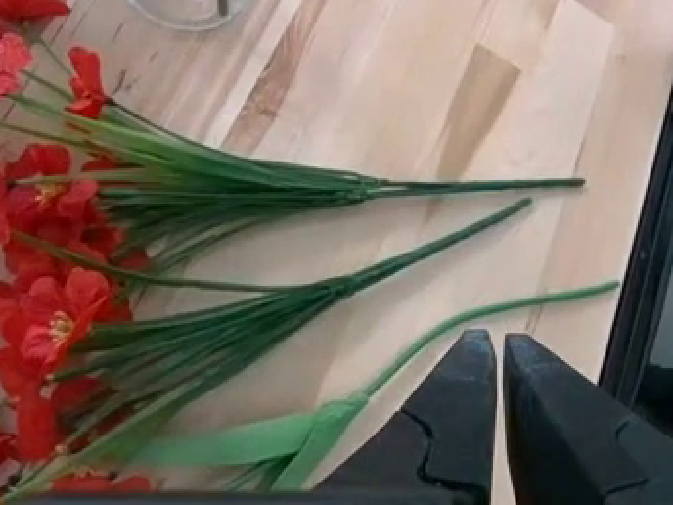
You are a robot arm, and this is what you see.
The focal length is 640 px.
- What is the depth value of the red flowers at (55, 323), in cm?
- About 23.0 centimeters.
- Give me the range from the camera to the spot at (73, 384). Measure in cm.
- About 24.7 centimeters.
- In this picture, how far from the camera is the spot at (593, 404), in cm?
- About 7.3 centimeters.
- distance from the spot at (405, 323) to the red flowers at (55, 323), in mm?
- About 150 millimeters.
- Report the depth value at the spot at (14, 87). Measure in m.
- About 0.208 meters.
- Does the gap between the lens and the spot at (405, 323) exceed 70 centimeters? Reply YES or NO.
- NO.
